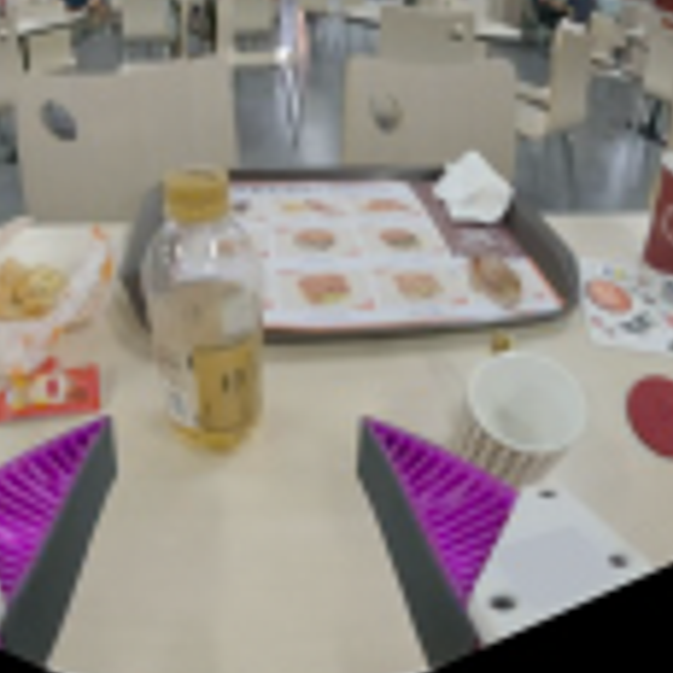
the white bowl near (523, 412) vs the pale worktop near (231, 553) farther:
white bowl
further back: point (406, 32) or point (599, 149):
point (599, 149)
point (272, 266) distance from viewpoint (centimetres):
47.4
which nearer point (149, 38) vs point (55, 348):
point (55, 348)
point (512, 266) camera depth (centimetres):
50.6
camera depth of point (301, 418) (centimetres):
35.2
